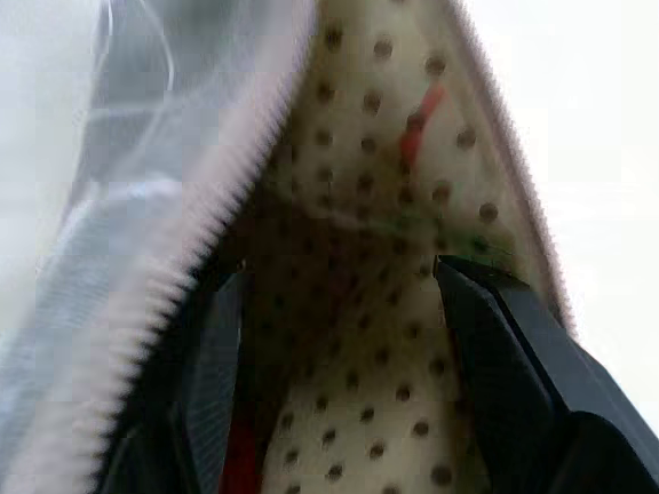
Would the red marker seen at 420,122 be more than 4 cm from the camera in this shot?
Yes
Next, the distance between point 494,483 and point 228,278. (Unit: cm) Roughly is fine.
I get 5 cm.
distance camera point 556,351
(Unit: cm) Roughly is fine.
Roughly 6 cm.
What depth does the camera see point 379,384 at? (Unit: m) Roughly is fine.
I'd say 0.10 m.
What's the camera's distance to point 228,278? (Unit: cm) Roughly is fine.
About 8 cm.
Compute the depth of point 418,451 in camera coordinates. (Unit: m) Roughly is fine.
The depth is 0.09 m.
